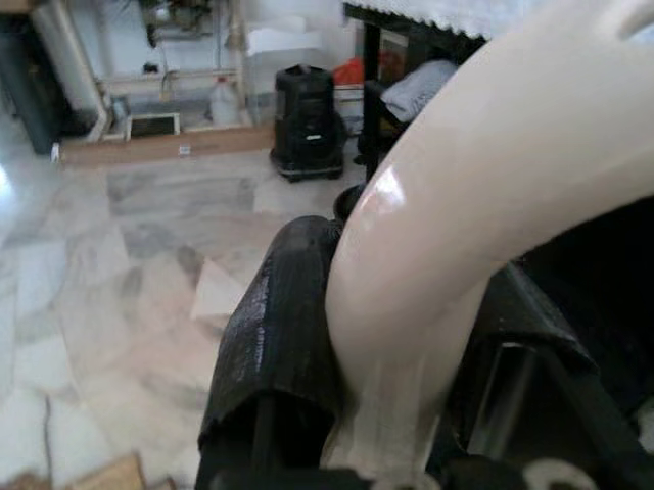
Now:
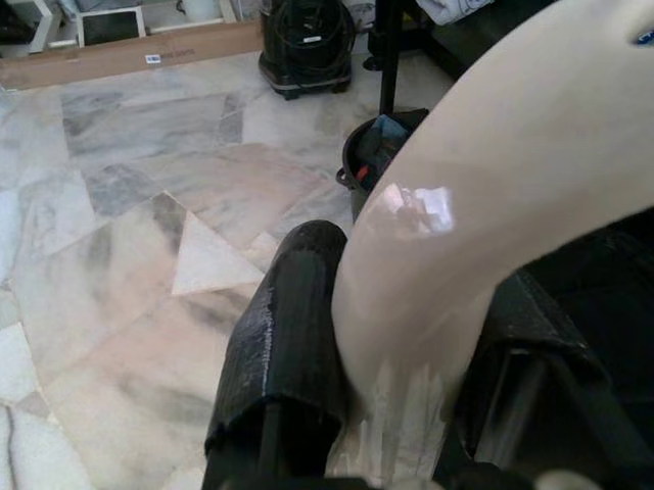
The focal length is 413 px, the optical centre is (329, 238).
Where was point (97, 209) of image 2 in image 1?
[131, 255]
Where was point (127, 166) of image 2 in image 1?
[158, 225]
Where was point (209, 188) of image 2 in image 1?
[225, 242]
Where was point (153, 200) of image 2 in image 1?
[178, 250]
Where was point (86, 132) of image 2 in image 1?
[125, 200]
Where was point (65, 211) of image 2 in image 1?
[105, 255]
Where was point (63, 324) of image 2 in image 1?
[98, 336]
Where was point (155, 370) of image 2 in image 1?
[173, 371]
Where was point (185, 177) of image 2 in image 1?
[205, 234]
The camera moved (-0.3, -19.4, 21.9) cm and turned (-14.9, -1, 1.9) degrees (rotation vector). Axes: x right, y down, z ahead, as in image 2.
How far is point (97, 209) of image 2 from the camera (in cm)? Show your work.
In image 1: (131, 255)
Lens distortion: small
With the camera's turn undone = (131, 255) rotated by (14.9, 1, -1.9) degrees = (135, 153)
Parallax in y = 153 - 209 = -56 px
Pixels from centre = 153 - 238 = -85 px
Depth = (focal length · move down - pixels from centre · move ahead) / parallax = (413 · (-19.4) - (-85) · 21.9) / (-56) = (-8012.2 - (-1861.5)) / (-56) = -6150.7 / (-56) = 109.8 cm
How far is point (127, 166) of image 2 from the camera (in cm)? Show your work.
In image 1: (158, 225)
Lens distortion: small
With the camera's turn undone = (158, 225) rotated by (14.9, 1, -1.9) degrees = (157, 121)
Parallax in y = 121 - 166 = -45 px
Pixels from centre = 121 - 238 = -117 px
Depth = (focal length · move down - pixels from centre · move ahead) / parallax = (413 · (-19.4) - (-117) · 21.9) / (-45) = (-8012.2 - (-2562.3)) / (-45) = -5449.9 / (-45) = 121.1 cm
